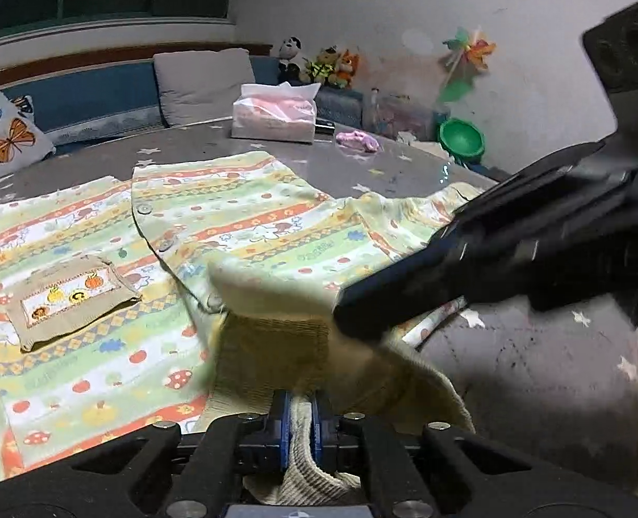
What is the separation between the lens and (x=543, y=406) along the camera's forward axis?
0.190 metres

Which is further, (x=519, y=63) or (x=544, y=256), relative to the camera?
(x=519, y=63)

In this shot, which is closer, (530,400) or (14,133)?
(530,400)

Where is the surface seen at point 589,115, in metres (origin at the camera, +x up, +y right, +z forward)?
(0.725, 1.286, 1.432)

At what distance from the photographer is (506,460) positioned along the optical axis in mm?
72

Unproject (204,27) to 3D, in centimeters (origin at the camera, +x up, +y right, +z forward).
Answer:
(174.7, -81.2, 243.3)

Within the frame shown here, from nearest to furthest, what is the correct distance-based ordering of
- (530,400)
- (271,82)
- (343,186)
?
(530,400)
(343,186)
(271,82)

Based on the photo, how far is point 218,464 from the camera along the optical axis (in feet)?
0.236

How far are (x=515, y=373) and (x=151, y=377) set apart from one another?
8.25 inches

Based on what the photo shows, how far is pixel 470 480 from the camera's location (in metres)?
0.062

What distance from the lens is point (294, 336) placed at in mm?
152

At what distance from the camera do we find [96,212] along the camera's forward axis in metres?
0.306

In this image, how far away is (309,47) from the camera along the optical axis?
2327mm

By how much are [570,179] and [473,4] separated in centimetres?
210.2

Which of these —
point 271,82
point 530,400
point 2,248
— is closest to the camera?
point 530,400

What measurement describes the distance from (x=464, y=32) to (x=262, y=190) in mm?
1923

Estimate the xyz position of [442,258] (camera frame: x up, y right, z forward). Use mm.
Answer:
(1, 37, 113)

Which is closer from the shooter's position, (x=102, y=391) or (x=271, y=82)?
(x=102, y=391)

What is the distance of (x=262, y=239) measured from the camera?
29.2cm

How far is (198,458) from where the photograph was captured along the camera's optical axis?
75mm

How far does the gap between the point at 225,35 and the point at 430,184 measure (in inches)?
111.03

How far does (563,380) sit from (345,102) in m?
2.110

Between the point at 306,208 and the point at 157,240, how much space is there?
130mm
